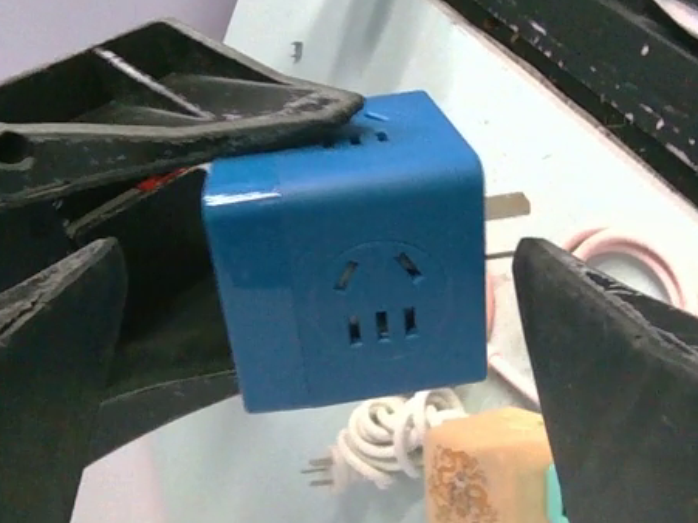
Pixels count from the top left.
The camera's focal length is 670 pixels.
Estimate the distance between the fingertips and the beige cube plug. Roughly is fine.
About 17 centimeters.

